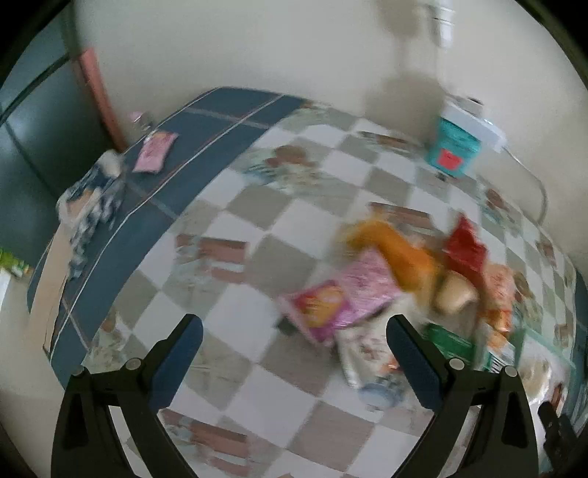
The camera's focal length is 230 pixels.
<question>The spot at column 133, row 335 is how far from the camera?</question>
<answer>0.191 m.</answer>
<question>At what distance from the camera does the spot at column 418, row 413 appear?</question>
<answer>0.157 m.</answer>
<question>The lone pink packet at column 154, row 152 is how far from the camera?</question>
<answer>0.288 m.</answer>
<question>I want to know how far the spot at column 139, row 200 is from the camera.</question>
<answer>0.277 m.</answer>
